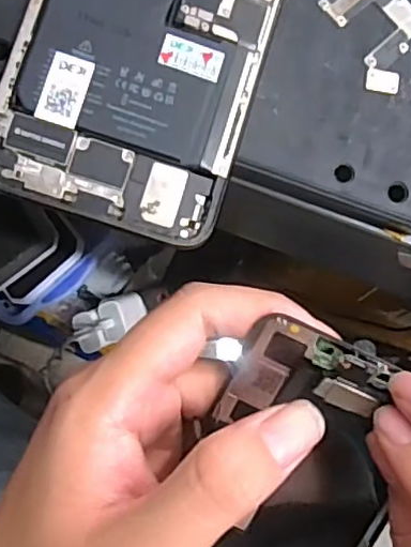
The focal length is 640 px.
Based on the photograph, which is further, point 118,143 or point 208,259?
point 208,259

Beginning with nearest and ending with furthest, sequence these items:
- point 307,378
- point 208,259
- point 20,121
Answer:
1. point 20,121
2. point 307,378
3. point 208,259

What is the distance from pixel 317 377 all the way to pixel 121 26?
130mm

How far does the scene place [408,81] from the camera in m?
0.219

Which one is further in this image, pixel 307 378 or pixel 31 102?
pixel 307 378

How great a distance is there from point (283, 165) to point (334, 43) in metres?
0.048

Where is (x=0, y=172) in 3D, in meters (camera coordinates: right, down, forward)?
(-0.063, -0.031, 0.197)

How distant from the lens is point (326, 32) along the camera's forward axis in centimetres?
21.7

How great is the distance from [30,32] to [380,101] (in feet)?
0.387

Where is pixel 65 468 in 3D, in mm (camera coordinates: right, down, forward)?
(-41, 57, 195)

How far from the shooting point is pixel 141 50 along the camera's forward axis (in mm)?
201

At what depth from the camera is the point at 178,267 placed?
0.724 meters

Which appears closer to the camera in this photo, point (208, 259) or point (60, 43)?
point (60, 43)

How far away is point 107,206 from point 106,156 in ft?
0.051

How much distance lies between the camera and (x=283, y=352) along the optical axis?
0.219 m

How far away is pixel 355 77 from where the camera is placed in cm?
21.7

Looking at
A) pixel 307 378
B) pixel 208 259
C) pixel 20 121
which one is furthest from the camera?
pixel 208 259

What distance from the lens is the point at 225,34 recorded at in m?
0.206

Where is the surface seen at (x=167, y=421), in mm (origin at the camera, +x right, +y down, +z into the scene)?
(-13, 49, 219)

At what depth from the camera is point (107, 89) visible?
7.86 inches

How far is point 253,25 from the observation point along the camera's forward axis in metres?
0.207

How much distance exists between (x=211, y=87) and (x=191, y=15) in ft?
0.081

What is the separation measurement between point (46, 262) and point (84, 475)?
47.2 cm
